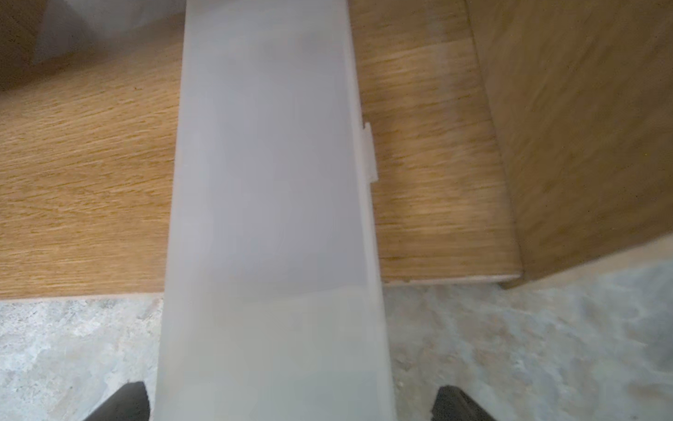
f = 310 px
the frosted pale grey case near (x=271, y=168) camera distance (mm): 107
z offset the surface at (x=150, y=165) from the surface at (x=249, y=188) (mm): 37
the surface at (x=417, y=329) camera distance (mm): 126
lens-to-surface at (x=240, y=15) distance (mm): 129
sensor-to-surface at (x=196, y=107) distance (mm): 121
depth of the surface at (x=430, y=344) (mm): 124
range the frosted pale grey case near (x=271, y=168) to the surface at (x=196, y=107) (mm): 45
